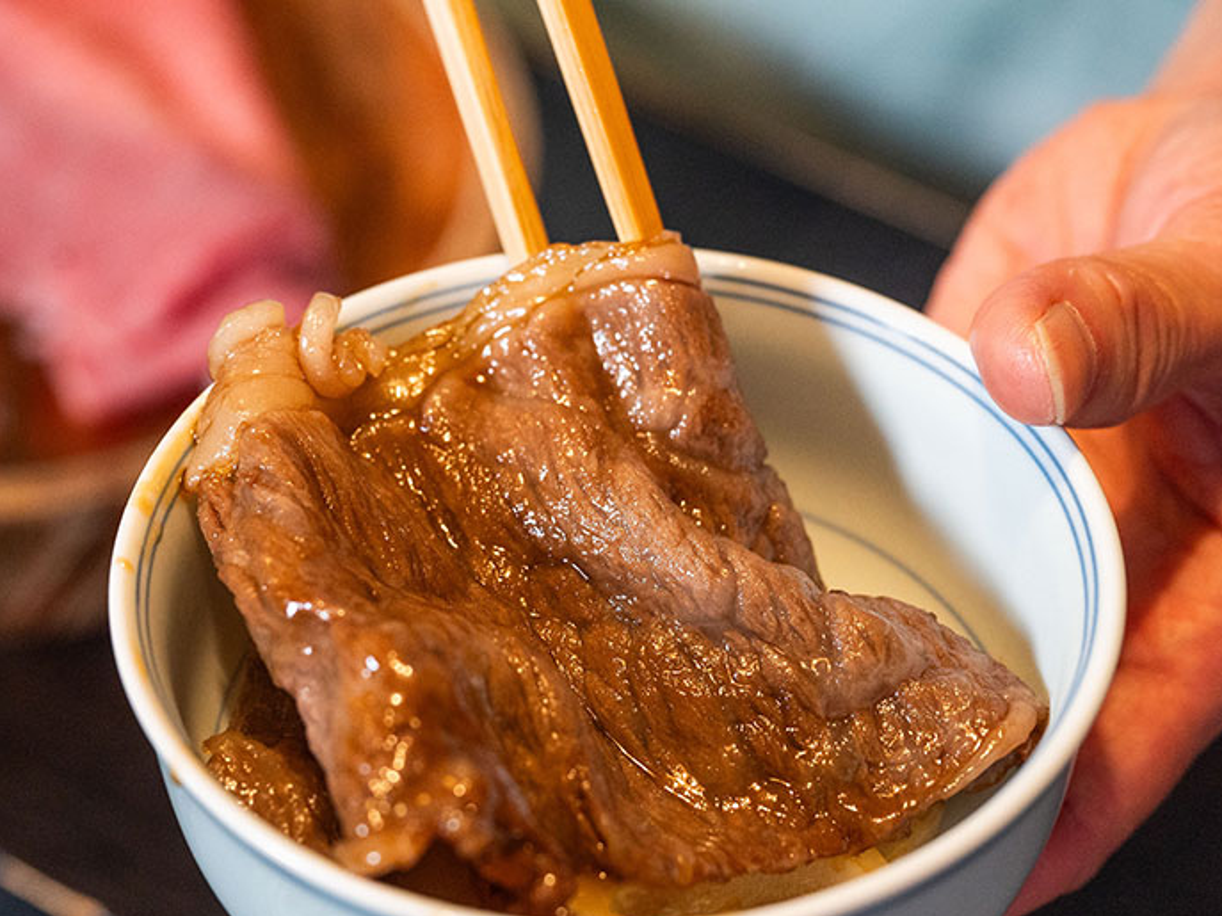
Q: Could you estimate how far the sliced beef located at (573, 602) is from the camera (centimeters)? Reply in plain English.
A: The distance between the lens and the sliced beef located at (573, 602) is 22.3cm.
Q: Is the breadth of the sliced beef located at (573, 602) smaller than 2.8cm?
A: No.
